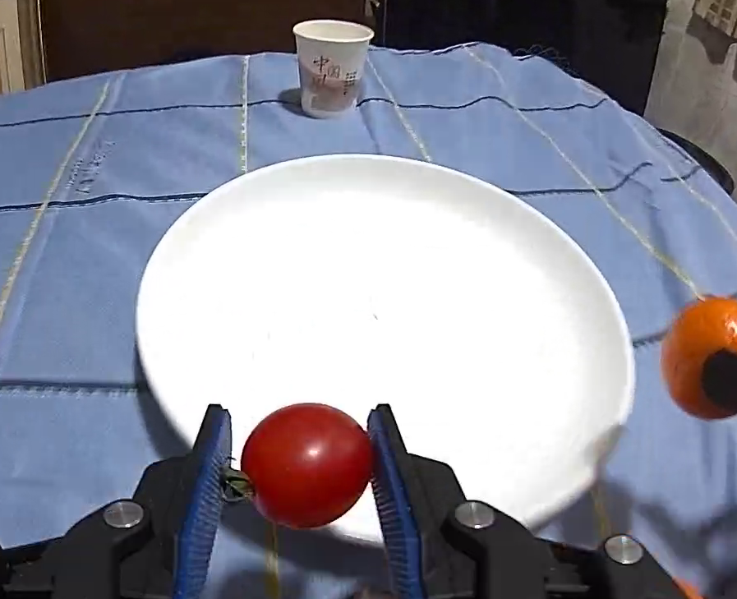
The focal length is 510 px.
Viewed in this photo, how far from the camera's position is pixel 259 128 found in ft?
1.406

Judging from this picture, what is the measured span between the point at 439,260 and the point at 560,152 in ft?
0.824

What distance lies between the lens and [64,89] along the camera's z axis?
1.532ft

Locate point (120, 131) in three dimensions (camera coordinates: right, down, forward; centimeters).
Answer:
(-22.4, -15.7, 40.5)

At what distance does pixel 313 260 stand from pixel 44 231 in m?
0.192

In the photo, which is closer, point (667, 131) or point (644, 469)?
point (644, 469)

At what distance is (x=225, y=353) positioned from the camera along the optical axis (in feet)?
0.785

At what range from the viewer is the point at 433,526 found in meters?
0.076

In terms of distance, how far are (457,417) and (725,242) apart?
354 mm

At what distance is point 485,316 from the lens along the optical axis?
287mm

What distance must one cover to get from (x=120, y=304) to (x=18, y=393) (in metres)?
0.080

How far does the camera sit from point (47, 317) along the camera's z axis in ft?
0.810

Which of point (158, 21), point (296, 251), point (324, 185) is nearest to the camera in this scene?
point (296, 251)

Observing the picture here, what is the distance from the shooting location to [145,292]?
0.728ft

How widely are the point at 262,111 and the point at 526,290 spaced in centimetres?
30.3

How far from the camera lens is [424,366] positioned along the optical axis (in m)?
0.256

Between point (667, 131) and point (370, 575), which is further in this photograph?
point (667, 131)

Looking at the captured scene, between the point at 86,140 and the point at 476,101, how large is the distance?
40.1 cm

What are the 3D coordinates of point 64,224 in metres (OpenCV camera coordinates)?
(-0.211, -0.053, 0.304)

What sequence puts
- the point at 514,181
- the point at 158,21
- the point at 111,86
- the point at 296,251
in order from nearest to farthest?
the point at 296,251 → the point at 514,181 → the point at 111,86 → the point at 158,21

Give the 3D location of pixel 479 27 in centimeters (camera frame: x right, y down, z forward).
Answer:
(31.8, -71.9, 119.3)

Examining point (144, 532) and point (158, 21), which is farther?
point (158, 21)

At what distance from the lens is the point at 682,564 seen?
0.638ft
